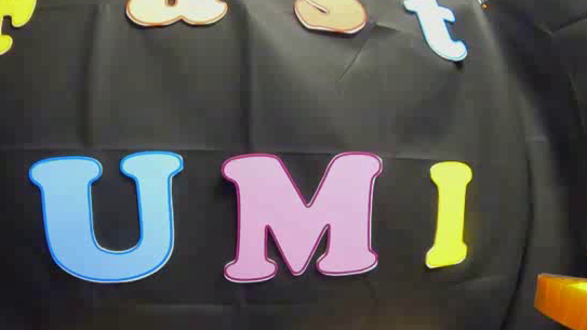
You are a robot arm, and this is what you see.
- What distance separates the surface at (x=277, y=175) from the camera? Answer in a sentence.
- It's 69.5 cm away.
- Compare the depth of the surface at (x=438, y=241) and the surface at (x=55, y=102). Which is farther? Answer in a sentence.
- I'd go with the surface at (x=438, y=241).
- What is the depth separation between the surface at (x=231, y=64) and the surface at (x=479, y=309), the farther of the two? Answer in a sentence.
- That's about 12.4 cm.
